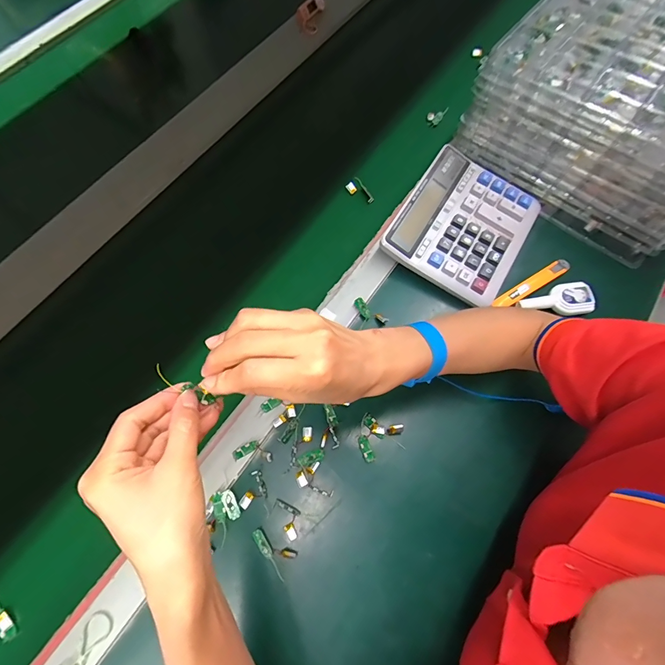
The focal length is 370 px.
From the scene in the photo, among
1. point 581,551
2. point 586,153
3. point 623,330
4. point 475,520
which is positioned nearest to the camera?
point 581,551

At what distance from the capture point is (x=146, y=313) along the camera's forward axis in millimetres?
641

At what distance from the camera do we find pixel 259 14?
1484 mm

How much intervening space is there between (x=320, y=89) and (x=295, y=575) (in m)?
0.981

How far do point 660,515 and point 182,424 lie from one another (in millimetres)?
284

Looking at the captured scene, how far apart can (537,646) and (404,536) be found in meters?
0.171

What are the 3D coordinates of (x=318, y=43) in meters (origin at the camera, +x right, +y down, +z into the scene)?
(-0.025, -0.523, 0.677)

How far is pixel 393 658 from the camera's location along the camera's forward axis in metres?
0.344

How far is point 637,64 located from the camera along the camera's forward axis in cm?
42.5

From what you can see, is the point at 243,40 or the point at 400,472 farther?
the point at 243,40

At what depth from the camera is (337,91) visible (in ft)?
2.952

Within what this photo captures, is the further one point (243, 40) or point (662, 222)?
point (243, 40)

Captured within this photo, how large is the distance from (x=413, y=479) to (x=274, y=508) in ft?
0.487

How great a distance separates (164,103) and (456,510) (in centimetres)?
124.2

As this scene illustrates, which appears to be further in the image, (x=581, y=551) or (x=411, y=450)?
(x=411, y=450)

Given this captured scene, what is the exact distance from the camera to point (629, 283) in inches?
20.09

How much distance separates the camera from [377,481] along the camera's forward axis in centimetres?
39.8

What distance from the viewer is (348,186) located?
542mm

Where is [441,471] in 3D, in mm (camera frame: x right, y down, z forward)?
(118, 150, 405)

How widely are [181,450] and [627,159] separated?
52.6 centimetres

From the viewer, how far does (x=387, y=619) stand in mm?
354

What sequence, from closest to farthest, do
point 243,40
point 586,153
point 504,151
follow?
point 586,153 < point 504,151 < point 243,40

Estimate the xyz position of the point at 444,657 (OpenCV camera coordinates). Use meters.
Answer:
(0.103, 0.299, 0.344)
